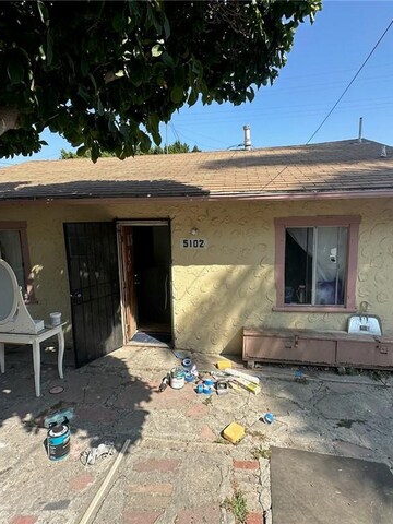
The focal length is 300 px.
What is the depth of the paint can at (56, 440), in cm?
311.1
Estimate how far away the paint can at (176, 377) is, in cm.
446.1
